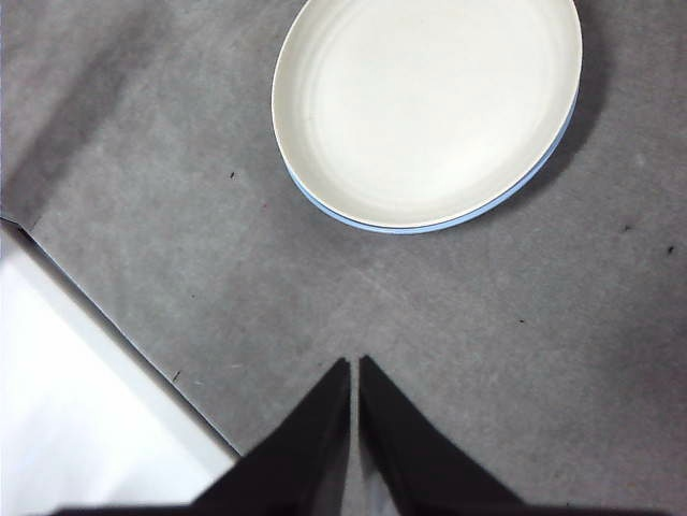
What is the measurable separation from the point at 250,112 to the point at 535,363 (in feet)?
0.93

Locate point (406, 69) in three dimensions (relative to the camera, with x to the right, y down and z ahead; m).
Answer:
(0.039, -0.134, 0.349)

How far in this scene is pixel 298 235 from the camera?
35.3 cm

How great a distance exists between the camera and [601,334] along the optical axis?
0.27 meters

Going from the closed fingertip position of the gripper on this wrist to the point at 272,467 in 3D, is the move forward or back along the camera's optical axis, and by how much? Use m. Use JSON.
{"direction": "back", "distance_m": 0.048}

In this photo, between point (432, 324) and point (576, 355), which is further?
point (432, 324)

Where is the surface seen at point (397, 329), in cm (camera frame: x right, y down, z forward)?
(2.9, 4.7, 30.9)

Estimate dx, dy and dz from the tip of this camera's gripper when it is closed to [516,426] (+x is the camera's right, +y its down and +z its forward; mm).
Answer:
(91, 65, 149)

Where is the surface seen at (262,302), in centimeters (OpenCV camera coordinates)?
(-6.5, 3.3, 34.9)

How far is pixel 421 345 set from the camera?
301 mm

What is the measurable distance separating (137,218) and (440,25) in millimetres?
284

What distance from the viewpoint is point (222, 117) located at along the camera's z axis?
405 millimetres

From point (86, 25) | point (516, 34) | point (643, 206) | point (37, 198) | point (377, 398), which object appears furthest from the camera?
point (86, 25)

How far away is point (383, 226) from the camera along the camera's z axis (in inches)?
11.92

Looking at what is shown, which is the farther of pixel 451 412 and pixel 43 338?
pixel 43 338

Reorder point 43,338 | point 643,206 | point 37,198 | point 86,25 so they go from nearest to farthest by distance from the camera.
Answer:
point 643,206 → point 43,338 → point 37,198 → point 86,25

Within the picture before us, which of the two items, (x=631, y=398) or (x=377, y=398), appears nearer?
(x=377, y=398)

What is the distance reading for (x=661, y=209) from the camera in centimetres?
27.3

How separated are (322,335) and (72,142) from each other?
0.32 meters

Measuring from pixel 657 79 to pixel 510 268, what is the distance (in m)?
0.14

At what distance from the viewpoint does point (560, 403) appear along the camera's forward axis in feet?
0.88

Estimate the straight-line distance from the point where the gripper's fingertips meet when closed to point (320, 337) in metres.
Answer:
0.21

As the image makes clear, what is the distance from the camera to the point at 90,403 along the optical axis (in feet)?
1.23

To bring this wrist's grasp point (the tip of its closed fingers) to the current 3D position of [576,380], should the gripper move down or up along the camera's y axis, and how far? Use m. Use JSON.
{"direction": "down", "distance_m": 0.038}

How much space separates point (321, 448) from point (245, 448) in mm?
273

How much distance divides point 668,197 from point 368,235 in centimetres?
17.8

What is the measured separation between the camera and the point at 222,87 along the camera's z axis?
412 millimetres
